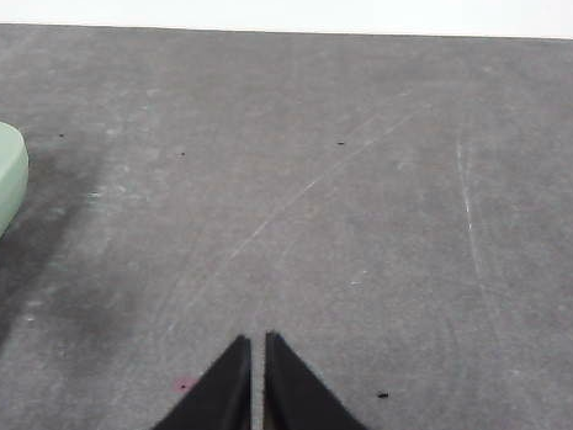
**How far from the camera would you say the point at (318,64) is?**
It's roughly 60.2 cm from the lens.

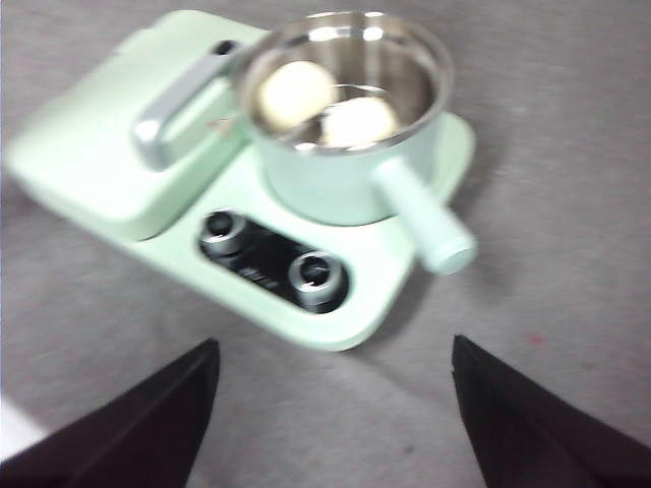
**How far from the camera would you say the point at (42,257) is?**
It's roughly 43.2 cm from the lens.

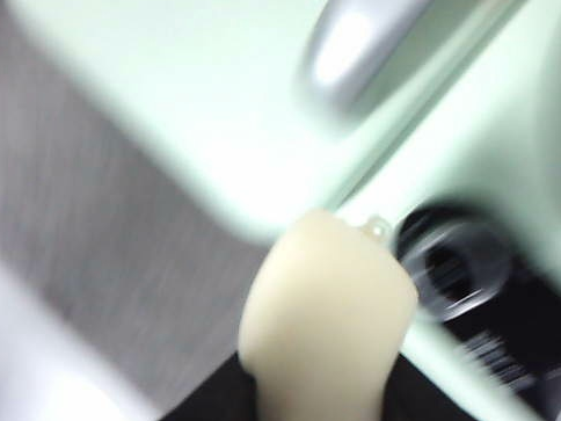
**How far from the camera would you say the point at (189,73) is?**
It's roughly 18.8 cm from the lens.

